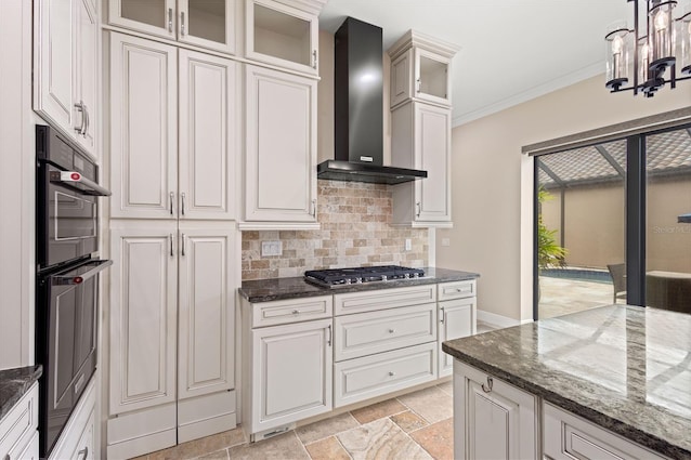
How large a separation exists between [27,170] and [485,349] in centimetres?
152

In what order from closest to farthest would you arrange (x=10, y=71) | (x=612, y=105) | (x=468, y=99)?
(x=10, y=71) → (x=612, y=105) → (x=468, y=99)

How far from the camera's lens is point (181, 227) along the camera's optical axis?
75.6 inches

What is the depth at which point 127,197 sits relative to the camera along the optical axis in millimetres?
1793

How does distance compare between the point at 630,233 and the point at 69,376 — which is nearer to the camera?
the point at 69,376

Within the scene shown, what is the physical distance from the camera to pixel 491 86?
3.67 metres

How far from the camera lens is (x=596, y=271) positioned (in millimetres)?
3395

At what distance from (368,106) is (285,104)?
72cm

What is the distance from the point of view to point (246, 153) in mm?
2091

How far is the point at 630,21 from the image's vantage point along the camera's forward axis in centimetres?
222

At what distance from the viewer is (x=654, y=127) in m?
2.75

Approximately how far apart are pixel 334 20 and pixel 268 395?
9.17 feet

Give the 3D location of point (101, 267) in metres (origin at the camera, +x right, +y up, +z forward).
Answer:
(-1.00, -0.16, 1.30)

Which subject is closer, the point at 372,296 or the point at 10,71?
the point at 10,71

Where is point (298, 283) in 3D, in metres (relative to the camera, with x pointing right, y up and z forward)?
(-0.34, -0.38, 2.29)

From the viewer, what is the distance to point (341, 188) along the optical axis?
2.77m

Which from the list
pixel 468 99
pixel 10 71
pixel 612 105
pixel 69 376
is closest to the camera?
pixel 10 71

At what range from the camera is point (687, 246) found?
8.75ft

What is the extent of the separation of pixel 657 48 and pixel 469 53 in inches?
76.5

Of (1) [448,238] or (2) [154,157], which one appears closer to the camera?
(2) [154,157]

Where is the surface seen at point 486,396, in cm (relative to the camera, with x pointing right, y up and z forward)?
(45, -53, 101)

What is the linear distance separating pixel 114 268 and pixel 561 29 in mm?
3686

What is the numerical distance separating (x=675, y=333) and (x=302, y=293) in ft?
5.67
